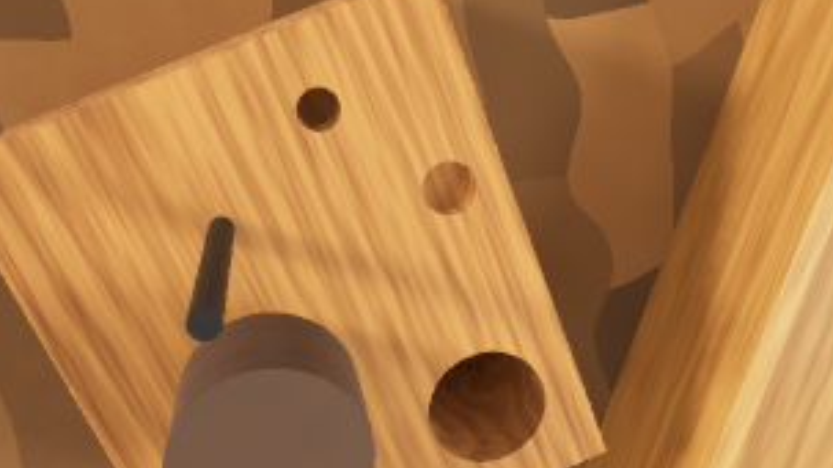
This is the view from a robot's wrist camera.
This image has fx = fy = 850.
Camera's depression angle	72°
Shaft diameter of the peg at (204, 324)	0.2 inches
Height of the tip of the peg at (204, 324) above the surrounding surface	2.2 inches
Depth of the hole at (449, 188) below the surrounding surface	0.2 inches
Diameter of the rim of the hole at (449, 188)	0.5 inches
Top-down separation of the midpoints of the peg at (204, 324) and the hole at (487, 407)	2.9 inches
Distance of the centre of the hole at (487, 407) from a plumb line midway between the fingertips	0.9 inches
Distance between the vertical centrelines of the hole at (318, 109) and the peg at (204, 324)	1.3 inches
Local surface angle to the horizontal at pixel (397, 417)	0°
